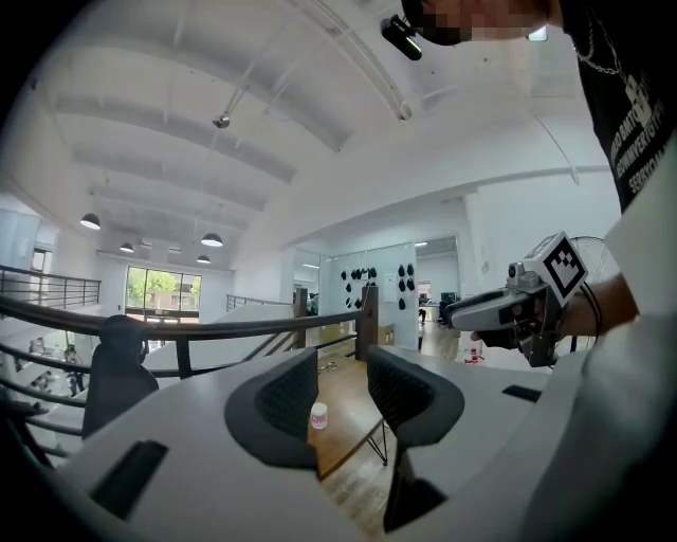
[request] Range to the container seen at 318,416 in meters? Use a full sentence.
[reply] Looking through the camera, the container seen at 318,416 is about 0.40 meters away.
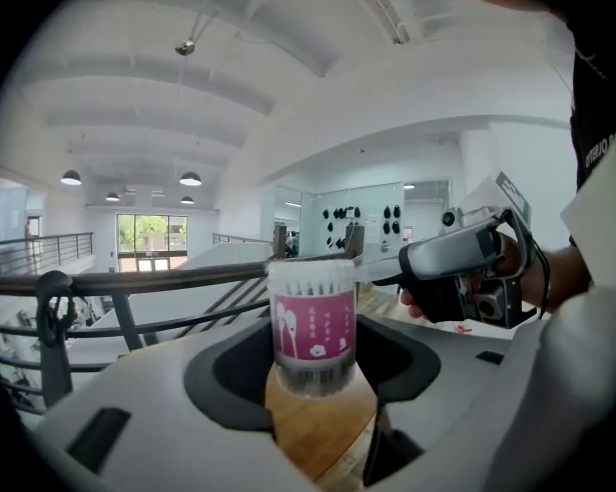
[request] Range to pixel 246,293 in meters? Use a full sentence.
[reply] Looking through the camera, pixel 246,293 is about 2.09 meters away.
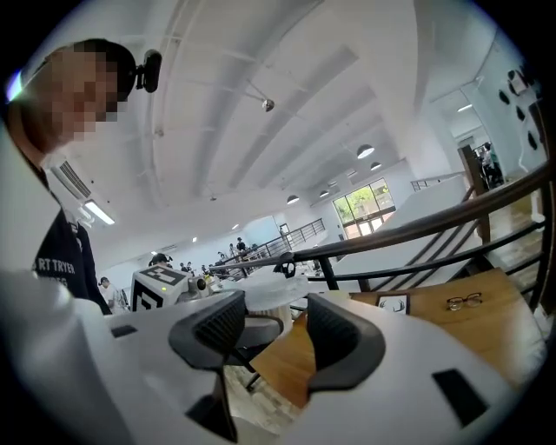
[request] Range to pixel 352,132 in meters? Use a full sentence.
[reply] Looking through the camera, pixel 352,132 is about 3.62 meters away.
